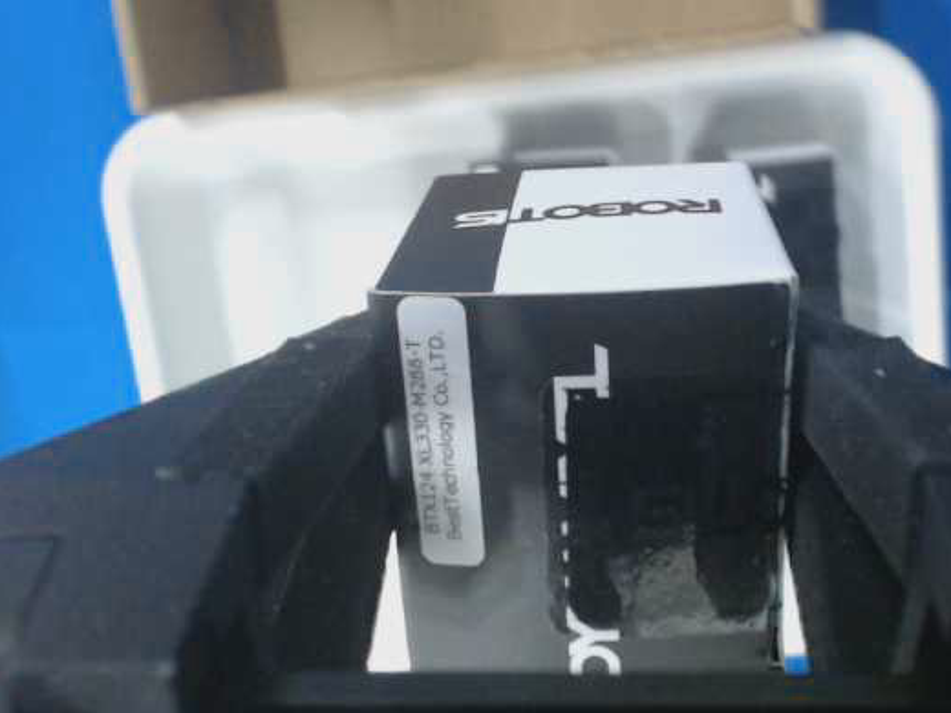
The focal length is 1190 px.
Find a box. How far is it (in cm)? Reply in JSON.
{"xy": [584, 322], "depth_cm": 12.4}
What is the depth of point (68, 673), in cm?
8.0
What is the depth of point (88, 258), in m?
0.474
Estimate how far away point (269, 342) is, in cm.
47.2
